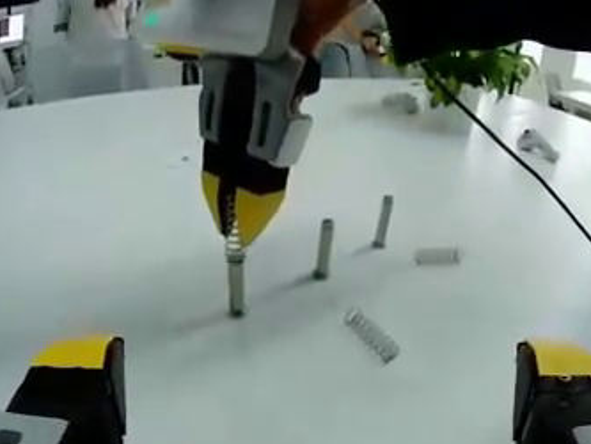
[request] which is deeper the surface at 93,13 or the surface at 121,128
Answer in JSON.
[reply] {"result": "surface at 93,13"}
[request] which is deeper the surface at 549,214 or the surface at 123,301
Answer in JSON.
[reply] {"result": "surface at 549,214"}
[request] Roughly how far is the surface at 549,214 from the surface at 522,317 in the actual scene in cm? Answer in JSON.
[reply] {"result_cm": 28.1}
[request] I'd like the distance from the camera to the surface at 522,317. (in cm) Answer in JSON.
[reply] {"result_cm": 30.1}
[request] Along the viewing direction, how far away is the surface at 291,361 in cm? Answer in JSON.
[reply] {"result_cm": 26.3}
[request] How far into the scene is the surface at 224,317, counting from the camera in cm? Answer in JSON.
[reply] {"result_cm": 29.7}
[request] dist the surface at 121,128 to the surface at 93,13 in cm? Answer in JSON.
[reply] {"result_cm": 175.3}
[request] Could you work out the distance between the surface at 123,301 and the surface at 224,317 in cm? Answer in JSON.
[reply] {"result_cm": 9.1}
